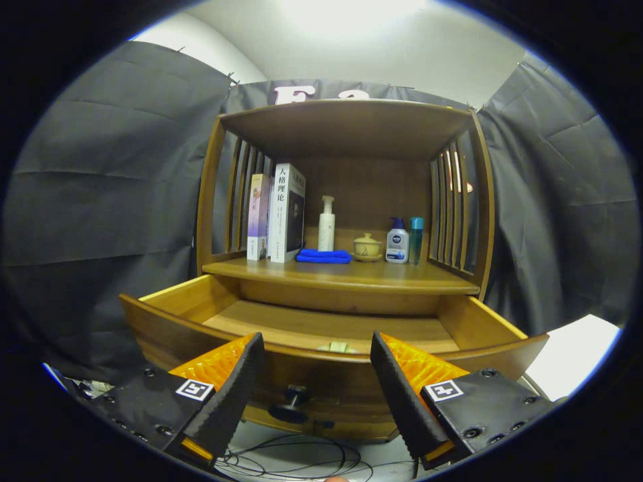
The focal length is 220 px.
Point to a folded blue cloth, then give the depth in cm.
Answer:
(324,256), 54.3 cm

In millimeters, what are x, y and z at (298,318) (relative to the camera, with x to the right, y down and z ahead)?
(-49, 185, 431)

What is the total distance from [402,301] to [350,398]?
333 mm

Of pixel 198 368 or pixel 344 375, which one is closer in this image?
pixel 198 368

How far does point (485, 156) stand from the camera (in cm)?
27.9

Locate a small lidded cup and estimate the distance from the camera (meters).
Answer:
(366, 246), 0.565 meters

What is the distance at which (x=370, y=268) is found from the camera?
48.3 centimetres

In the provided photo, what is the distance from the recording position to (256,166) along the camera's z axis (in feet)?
2.009

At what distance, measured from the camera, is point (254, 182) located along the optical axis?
1.703ft

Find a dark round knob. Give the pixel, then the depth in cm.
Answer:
(293, 396), 15.1 cm

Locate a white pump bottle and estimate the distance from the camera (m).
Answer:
(326, 225), 0.599 m

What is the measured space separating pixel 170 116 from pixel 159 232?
697mm

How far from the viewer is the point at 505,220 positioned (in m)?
0.826

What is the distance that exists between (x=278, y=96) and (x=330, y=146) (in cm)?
94.1

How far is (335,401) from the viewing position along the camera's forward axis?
148 millimetres

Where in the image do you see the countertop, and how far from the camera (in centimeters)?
(425,275), 40.7 centimeters

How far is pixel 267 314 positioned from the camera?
44.1cm

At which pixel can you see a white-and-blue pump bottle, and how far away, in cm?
(398,243), 57.2 cm

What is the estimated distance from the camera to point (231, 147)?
38.58 inches

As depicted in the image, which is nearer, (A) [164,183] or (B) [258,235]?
(B) [258,235]

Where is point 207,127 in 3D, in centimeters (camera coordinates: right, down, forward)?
(-64.1, -74.6, 95.9)

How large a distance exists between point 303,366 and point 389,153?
2.174ft

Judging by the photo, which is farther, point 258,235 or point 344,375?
point 258,235
